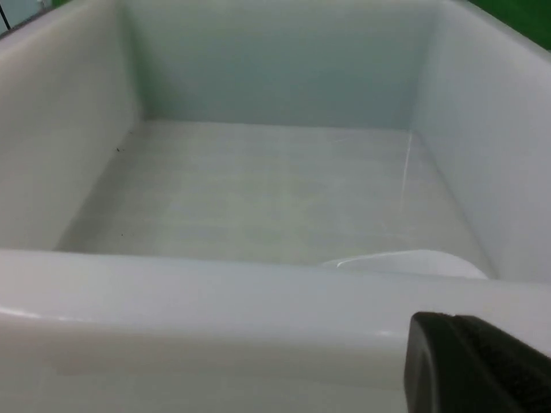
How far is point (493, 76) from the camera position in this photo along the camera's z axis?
42.1cm

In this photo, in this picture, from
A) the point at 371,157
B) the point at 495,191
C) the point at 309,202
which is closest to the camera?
the point at 495,191

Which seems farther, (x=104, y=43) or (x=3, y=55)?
(x=104, y=43)

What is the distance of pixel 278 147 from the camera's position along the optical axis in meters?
0.571

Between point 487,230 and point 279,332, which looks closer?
point 279,332

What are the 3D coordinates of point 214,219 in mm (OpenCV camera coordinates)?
(-51, 11, 435)

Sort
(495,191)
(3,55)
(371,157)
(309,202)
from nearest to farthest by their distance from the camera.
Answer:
(3,55), (495,191), (309,202), (371,157)

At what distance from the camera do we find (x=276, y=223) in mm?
435

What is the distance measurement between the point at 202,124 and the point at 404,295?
494mm

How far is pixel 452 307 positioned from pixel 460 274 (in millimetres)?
191

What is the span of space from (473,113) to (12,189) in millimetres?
366

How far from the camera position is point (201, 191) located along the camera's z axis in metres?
0.475

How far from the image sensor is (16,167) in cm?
34.6

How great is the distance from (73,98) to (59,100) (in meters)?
0.027

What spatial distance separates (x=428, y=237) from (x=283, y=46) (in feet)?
0.908

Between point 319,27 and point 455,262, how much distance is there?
335 mm

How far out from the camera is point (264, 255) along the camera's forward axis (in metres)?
0.396

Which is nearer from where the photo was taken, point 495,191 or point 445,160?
point 495,191

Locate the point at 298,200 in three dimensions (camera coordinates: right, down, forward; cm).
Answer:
(2.1, -0.5, 47.1)

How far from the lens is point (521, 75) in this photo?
37.9 cm

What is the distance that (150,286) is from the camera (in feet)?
0.500

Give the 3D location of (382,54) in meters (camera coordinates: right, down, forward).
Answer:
(0.119, -0.171, 0.589)

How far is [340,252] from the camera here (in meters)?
0.406
